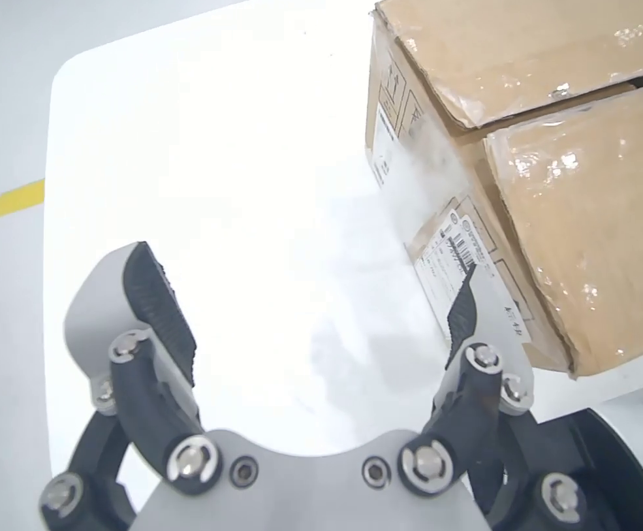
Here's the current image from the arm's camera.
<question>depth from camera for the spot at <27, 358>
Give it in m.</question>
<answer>0.926 meters</answer>
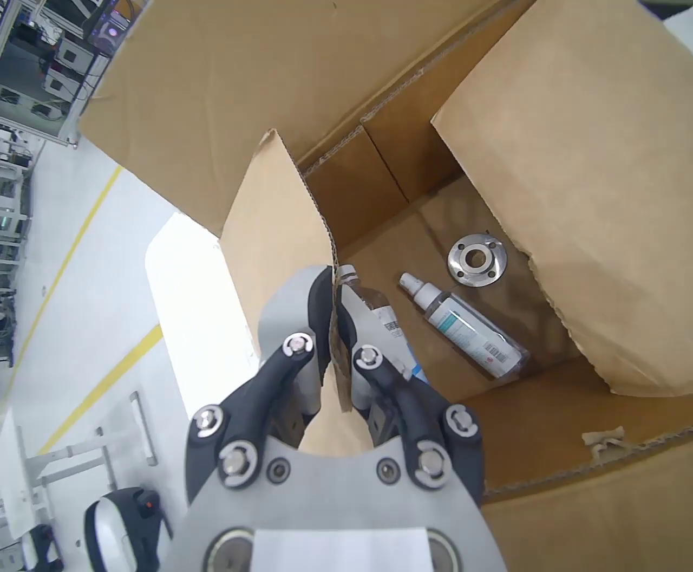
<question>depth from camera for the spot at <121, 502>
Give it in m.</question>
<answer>1.337 meters</answer>
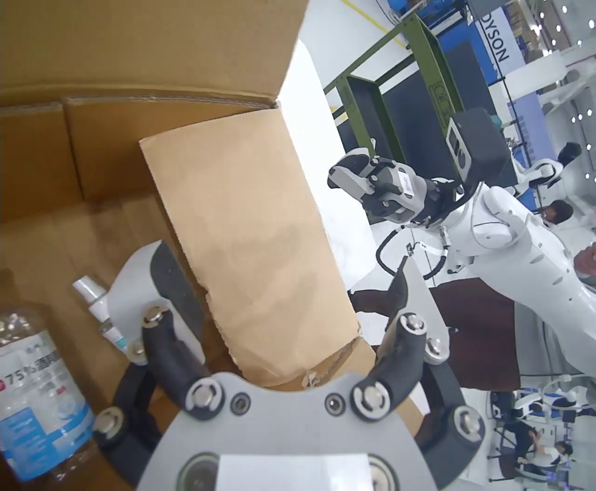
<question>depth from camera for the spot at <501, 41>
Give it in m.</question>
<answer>2.914 meters</answer>
